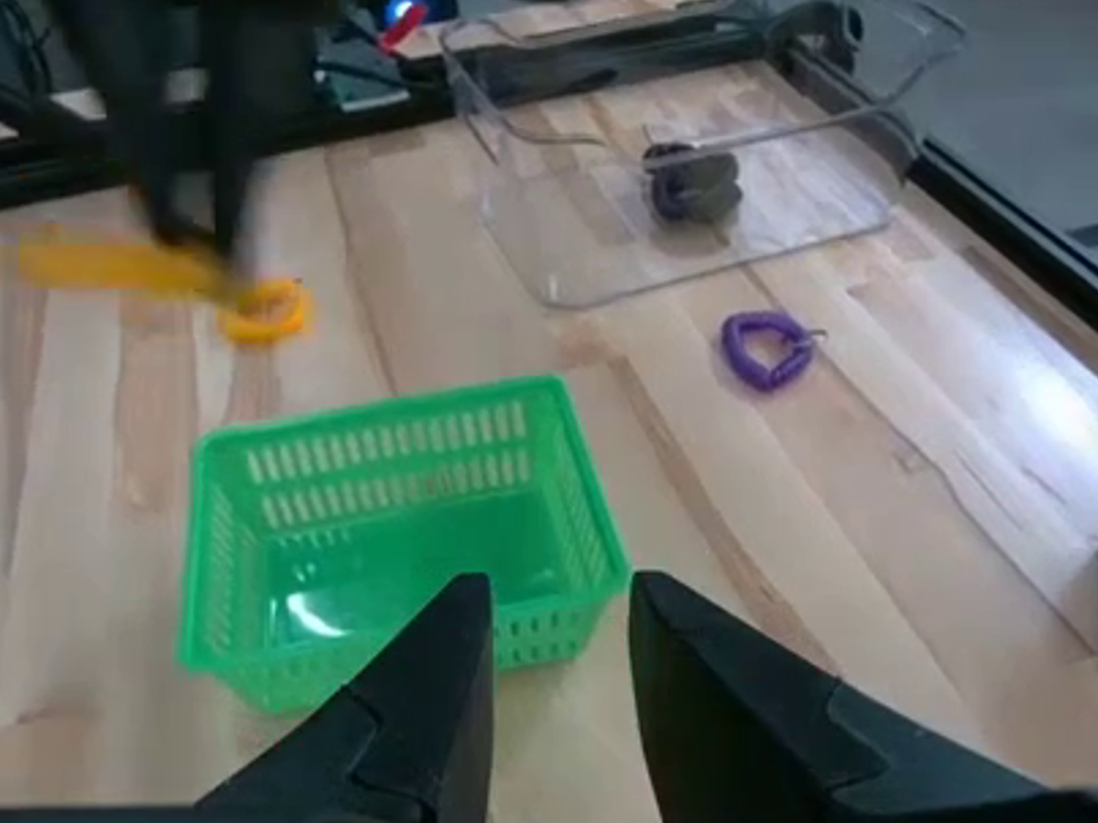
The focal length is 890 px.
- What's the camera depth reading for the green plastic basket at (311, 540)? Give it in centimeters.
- ~38.9cm.
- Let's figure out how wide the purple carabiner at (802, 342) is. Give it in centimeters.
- ~4.8cm.
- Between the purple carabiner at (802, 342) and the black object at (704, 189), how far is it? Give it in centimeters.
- ~9.3cm.
